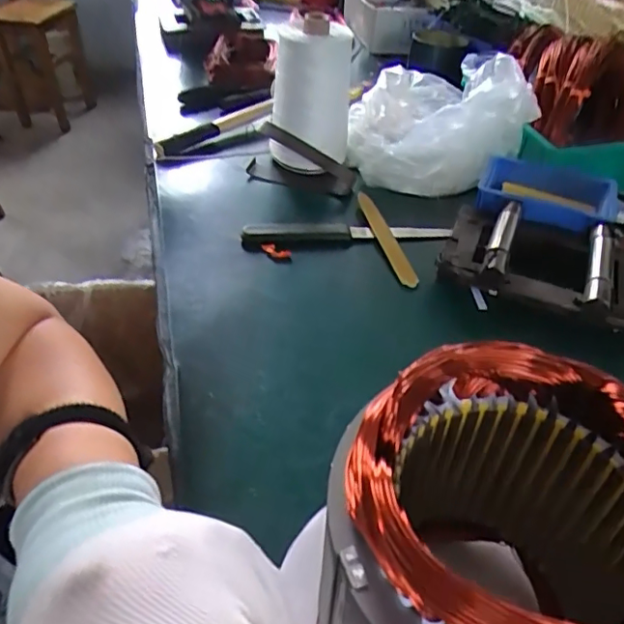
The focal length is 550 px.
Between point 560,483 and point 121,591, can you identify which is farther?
point 560,483

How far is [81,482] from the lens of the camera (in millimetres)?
244

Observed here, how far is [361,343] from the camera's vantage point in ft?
1.69

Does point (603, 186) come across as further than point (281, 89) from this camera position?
No

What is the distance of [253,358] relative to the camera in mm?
477

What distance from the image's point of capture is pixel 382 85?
81.0 centimetres

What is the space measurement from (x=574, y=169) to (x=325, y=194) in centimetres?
31.8

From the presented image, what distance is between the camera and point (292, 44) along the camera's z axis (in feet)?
2.18

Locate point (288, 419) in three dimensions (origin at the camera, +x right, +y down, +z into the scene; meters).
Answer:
(-0.019, 0.086, 0.438)

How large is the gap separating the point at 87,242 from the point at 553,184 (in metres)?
1.75

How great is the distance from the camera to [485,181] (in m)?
0.67

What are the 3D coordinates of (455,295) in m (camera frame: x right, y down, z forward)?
(0.148, -0.017, 0.563)

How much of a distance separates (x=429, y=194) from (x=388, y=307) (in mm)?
236

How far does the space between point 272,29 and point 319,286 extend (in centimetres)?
82.1

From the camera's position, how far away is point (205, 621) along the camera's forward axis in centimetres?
16.0

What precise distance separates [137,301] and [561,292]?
0.75 m

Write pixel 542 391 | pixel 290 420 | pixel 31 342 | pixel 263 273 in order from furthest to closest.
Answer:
pixel 263 273 → pixel 290 420 → pixel 31 342 → pixel 542 391

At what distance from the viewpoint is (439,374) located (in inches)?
9.48

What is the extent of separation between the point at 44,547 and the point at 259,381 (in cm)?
25.5

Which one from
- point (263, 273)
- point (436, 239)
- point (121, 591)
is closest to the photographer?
point (121, 591)

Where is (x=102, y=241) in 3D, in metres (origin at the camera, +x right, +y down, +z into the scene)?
(-0.774, -0.263, 2.026)

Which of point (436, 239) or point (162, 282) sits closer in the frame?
point (162, 282)

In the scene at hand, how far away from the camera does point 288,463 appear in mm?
412
